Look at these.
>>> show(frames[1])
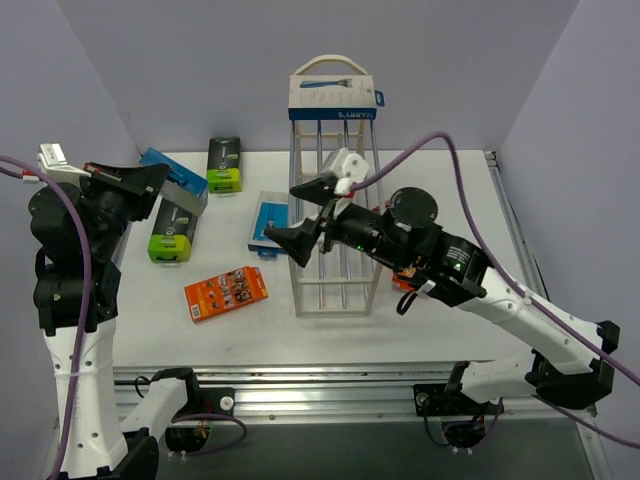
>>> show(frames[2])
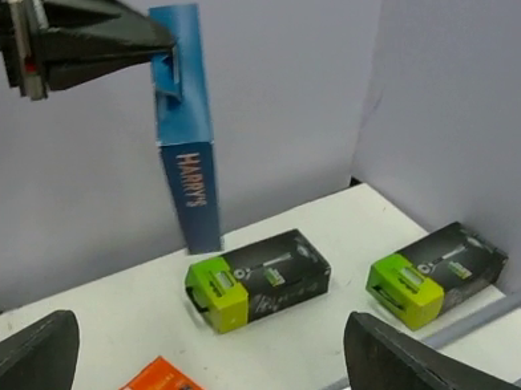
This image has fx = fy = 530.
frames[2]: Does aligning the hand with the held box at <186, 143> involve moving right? no
